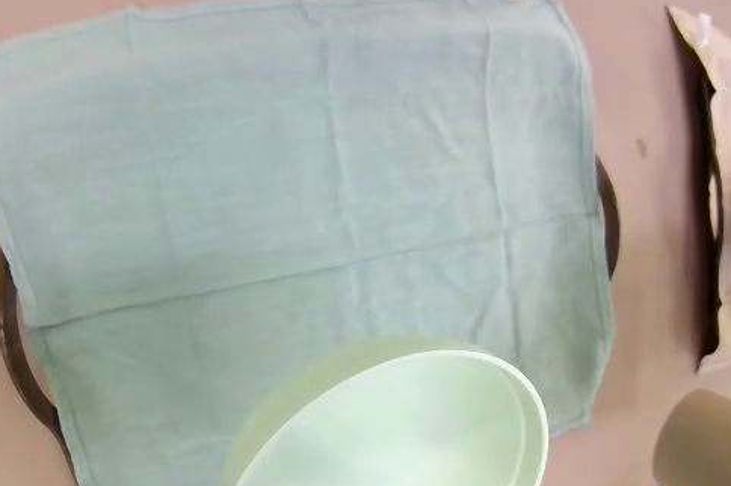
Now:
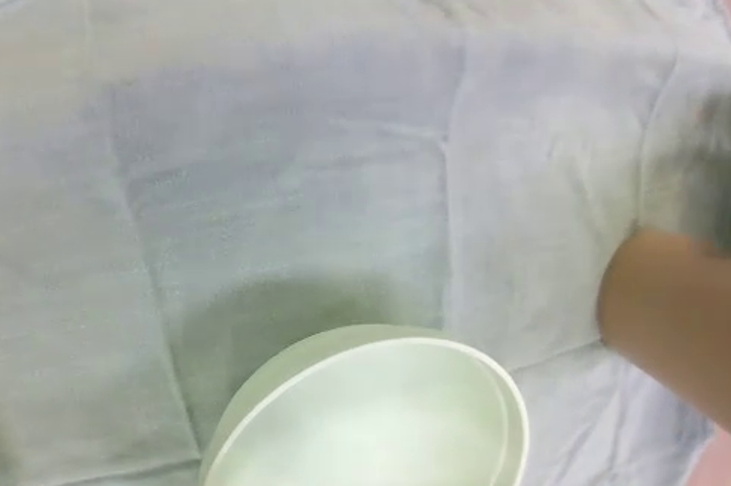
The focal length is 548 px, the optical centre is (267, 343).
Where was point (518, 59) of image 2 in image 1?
[369, 47]
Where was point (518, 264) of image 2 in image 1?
[391, 175]
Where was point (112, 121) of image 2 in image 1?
[142, 88]
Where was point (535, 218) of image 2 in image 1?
[399, 145]
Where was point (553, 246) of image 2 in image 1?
[417, 164]
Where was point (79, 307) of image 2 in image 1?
[119, 187]
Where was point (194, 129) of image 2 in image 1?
[184, 93]
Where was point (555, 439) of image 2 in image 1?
[455, 317]
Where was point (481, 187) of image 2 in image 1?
[356, 125]
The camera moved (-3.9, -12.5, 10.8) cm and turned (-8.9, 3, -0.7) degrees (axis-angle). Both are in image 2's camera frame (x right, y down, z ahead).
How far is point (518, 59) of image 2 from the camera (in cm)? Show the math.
Match in image 1: (369, 47)
Lens distortion: too large to triangulate
Depth by eye ~ 16.1 cm
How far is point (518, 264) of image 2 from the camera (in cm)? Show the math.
Match in image 1: (391, 175)
Lens distortion: too large to triangulate
Depth by eye ~ 20.6 cm
